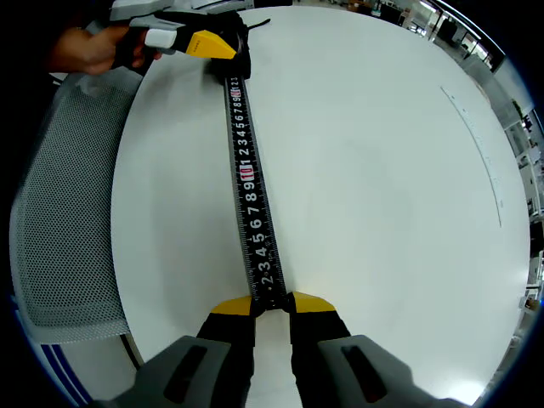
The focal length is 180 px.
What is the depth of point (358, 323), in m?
0.117
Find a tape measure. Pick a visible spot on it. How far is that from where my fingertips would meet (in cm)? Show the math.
Where the fingertips would meet: at (279, 292), depth ≈ 12.5 cm
Tape measure: at (259, 248), depth ≈ 11.8 cm
Ahead = object depth - fingertip depth = 11.8 - 12.5 = -0.7 cm
Right of the fingertips ≈ -1.4 cm
Down from the fingertips ≈ -3.6 cm
Total distance = √(ahead² + right² + down²) = √((-0.7)² + (-1.4)² + (-3.6)²) = 3.9 cm
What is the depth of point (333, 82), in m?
0.166
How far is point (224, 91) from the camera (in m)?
0.162
